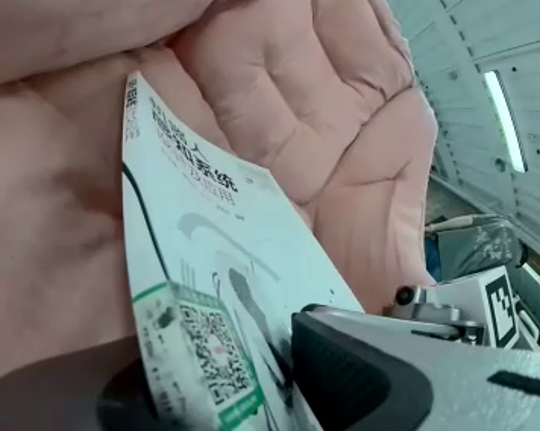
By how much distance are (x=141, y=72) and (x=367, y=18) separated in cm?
46.3

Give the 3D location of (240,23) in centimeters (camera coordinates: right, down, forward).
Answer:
(-4.0, -27.6, 26.6)

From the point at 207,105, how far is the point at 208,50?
76 millimetres

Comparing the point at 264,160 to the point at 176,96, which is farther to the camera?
the point at 264,160

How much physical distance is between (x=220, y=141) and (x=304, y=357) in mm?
272

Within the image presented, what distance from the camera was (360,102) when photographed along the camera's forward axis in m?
0.453

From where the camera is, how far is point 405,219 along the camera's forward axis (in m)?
0.354

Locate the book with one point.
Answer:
(214, 226)

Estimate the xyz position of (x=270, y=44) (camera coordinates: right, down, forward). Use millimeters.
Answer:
(3, -273, 314)

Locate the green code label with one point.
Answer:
[191,349]

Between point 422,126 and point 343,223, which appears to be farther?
point 422,126

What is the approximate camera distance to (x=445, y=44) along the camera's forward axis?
239.0cm

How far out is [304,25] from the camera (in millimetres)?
336

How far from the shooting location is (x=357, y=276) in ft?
1.021

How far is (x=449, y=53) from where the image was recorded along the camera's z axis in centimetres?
243.7

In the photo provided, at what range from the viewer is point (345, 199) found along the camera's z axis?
0.411 metres

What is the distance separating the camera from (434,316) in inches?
5.83

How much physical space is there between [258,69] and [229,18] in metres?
0.088

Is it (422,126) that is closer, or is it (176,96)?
(176,96)
